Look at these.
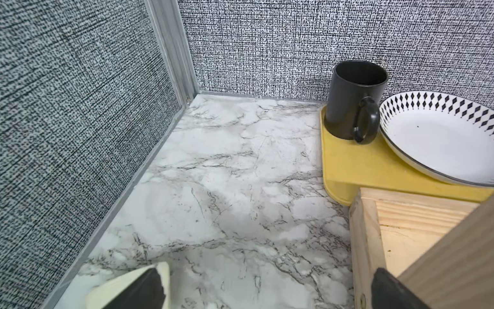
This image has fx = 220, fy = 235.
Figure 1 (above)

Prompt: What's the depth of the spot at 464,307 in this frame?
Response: 10.2 centimeters

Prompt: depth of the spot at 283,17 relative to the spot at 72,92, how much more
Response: 9.9 centimeters

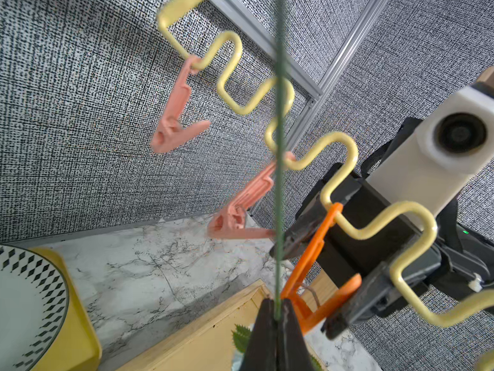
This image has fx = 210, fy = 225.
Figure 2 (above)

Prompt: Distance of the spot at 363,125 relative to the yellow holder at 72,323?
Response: 75.9 centimeters

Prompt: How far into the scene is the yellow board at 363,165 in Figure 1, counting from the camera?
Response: 31.3 centimeters

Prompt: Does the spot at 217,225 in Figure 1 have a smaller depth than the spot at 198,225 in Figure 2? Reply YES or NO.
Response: YES

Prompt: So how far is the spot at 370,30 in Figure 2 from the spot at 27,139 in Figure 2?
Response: 81.9 centimeters

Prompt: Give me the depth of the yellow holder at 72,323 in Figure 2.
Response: 33.1 centimeters

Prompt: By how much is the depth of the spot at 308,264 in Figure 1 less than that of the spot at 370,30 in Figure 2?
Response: 36.7 centimeters

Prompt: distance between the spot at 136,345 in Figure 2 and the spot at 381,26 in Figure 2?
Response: 90.6 centimeters

